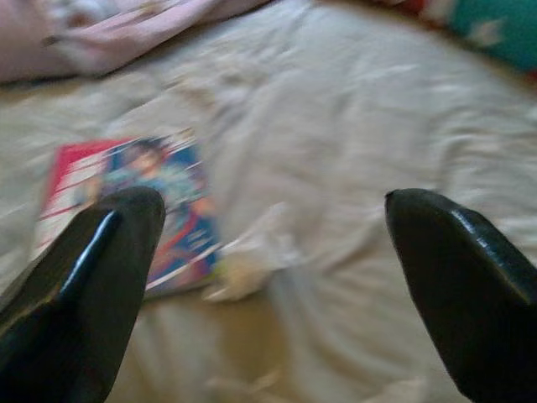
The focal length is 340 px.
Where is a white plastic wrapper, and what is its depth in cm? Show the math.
Pixel: (265, 249)
Opposite edges: (235, 240), (269, 279)
Size in pixels = √((269 − 235)² + (279 − 240)²) = 52 px
True size ≈ 4.8 cm
Distance from the camera = focal length × true size / size in pixels = 340 × 4.8 / 52 = 31.4 cm
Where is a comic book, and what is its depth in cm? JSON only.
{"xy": [92, 170], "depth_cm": 35.3}
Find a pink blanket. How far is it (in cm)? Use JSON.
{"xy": [39, 46], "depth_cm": 45.5}
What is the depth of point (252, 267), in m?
0.286
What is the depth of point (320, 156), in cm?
43.7
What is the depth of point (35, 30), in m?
0.450
